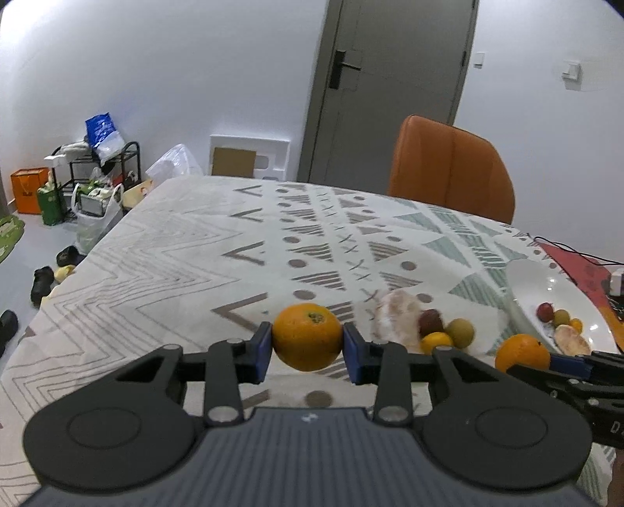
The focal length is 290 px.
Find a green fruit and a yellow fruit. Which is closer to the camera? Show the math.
Green fruit: at (460, 330), depth ≈ 22.3 cm
Yellow fruit: at (306, 331), depth ≈ 12.8 cm
Comparison: 12.8 < 22.3
Closer: yellow fruit
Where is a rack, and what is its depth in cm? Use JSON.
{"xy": [131, 152], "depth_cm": 142.2}
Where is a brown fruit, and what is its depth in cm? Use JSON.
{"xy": [429, 323], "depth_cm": 22.7}
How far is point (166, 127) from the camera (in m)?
1.433
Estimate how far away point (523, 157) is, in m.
0.977
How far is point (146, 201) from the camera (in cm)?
35.9
